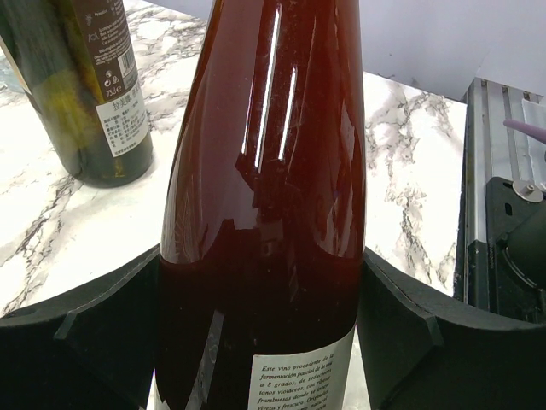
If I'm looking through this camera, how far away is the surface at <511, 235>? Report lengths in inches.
10.8 inches
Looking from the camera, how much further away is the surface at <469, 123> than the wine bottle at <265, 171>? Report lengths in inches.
12.7 inches
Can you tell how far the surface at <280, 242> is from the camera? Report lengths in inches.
3.6 inches
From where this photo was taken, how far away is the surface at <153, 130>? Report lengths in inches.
13.0 inches
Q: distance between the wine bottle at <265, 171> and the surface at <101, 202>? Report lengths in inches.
9.0 inches
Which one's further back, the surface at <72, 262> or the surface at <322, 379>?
The surface at <72, 262>
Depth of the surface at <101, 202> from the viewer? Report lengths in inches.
10.6 inches
